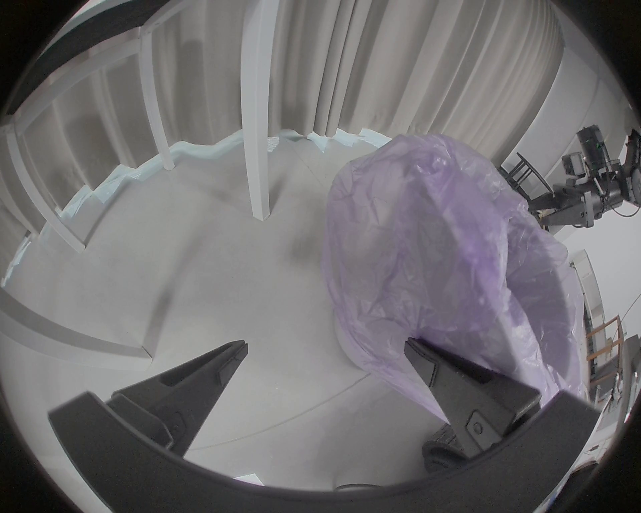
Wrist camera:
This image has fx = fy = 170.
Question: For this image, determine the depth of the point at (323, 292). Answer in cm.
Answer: 28.8 cm.

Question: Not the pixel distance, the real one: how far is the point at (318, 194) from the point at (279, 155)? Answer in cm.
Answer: 20.8 cm.

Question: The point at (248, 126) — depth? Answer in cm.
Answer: 18.0 cm.

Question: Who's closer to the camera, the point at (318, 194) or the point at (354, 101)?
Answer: The point at (318, 194).

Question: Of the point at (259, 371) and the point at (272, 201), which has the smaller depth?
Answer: The point at (259, 371).

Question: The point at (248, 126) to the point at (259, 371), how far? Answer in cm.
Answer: 33.0 cm.

